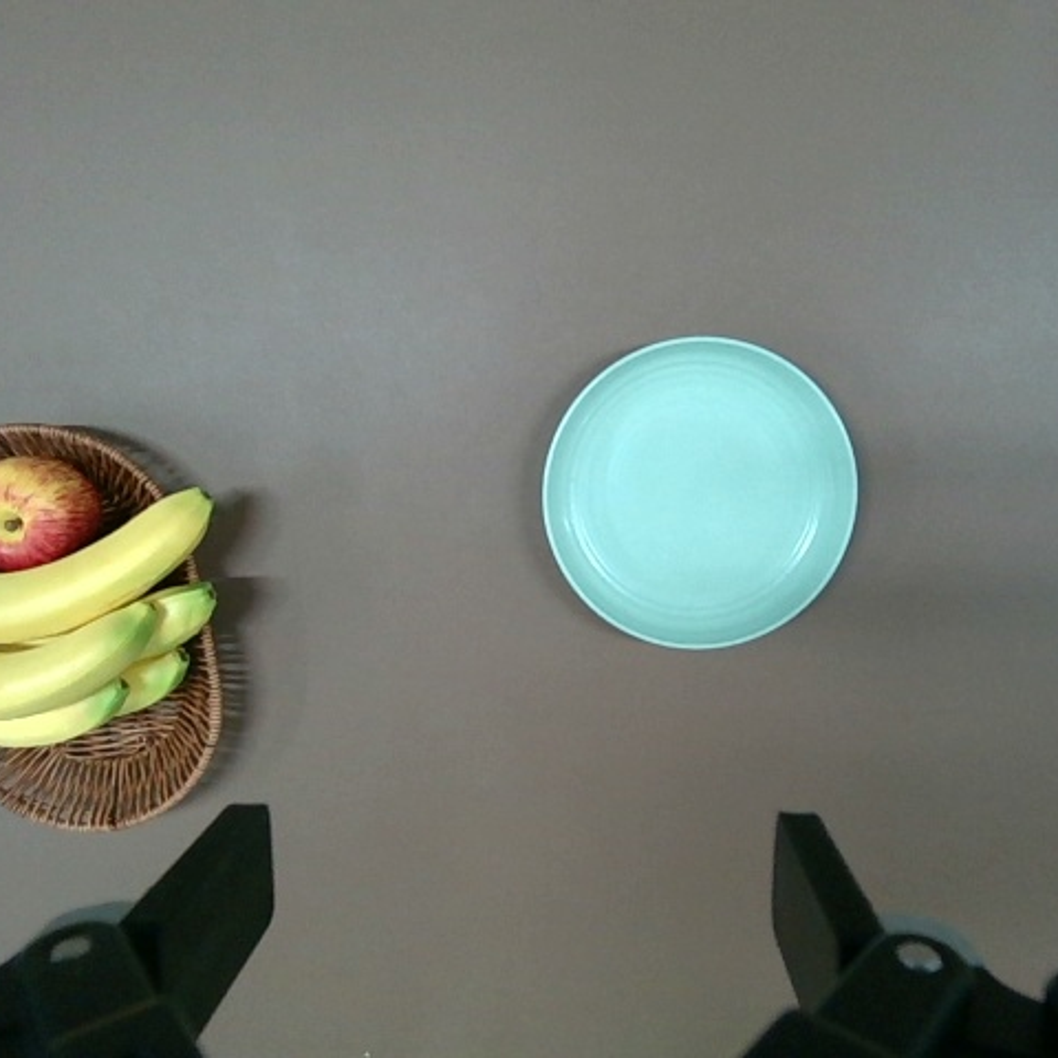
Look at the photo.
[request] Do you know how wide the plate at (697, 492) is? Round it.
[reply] 20 centimetres
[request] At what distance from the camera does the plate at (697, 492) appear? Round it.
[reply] 56 centimetres
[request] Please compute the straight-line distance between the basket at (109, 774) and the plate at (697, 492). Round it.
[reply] 45 centimetres
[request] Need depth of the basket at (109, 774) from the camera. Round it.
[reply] 60 centimetres
